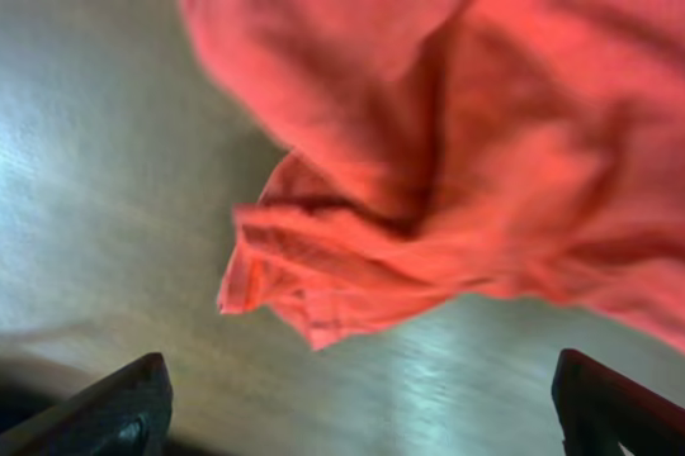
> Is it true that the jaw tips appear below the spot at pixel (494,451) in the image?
No.
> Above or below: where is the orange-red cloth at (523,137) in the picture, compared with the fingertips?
The orange-red cloth at (523,137) appears above the fingertips in the picture.
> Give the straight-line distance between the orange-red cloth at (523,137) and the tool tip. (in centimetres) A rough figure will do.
That's about 12 centimetres.
